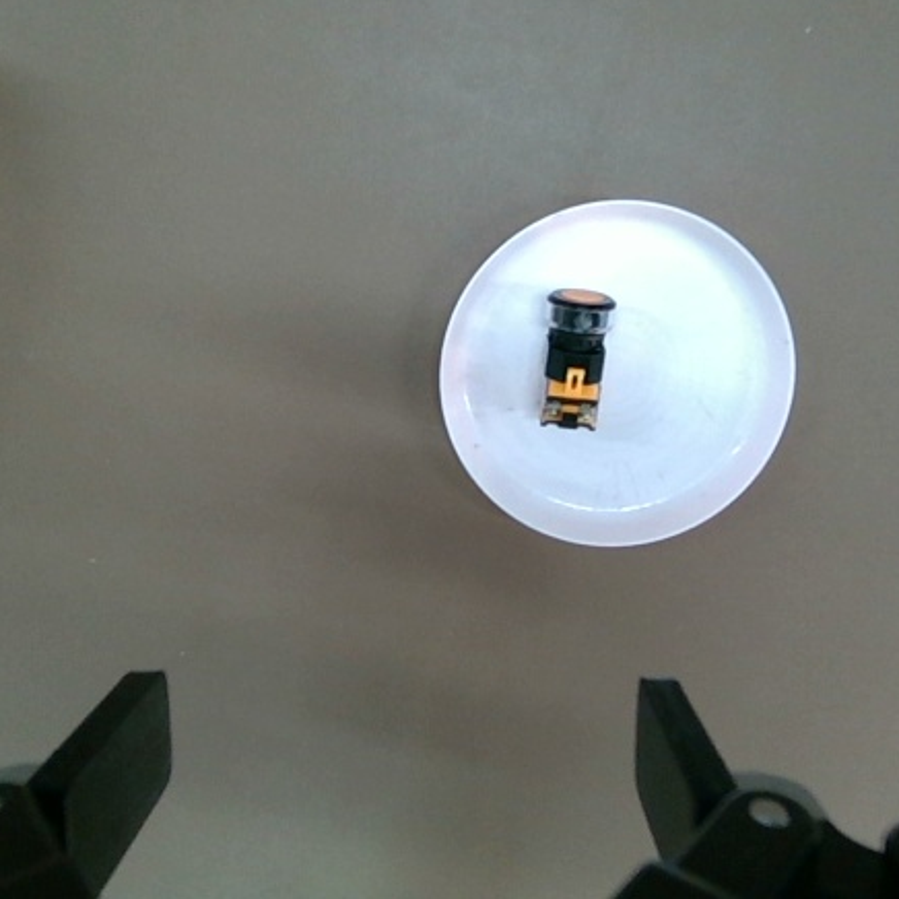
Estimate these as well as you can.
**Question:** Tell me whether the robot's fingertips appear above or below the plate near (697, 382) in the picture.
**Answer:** Below.

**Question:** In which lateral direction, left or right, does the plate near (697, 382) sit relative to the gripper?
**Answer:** Right.

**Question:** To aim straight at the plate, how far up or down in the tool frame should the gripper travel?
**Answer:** 1.6 in up.

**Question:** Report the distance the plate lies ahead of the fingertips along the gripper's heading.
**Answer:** 10.7 in.

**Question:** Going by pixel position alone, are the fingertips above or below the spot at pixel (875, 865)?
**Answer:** Above.

